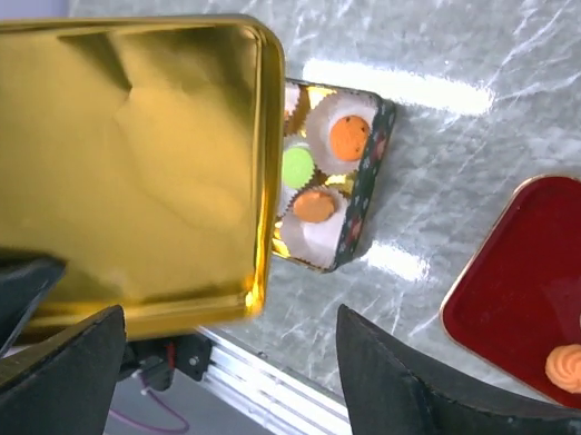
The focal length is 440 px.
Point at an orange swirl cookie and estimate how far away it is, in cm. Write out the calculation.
Location: (570, 361)
Edge pixels: (568, 346), (568, 391)
Apparent size = 391 - 346 = 45 px
True size ≈ 3.8 cm
Distance from the camera = focal length · true size / apparent size = 440 · 3.8 / 45 = 37.2 cm
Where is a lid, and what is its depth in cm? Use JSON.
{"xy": [107, 146], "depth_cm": 18.5}
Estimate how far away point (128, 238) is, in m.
0.22
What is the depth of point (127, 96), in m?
0.17
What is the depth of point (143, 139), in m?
0.18
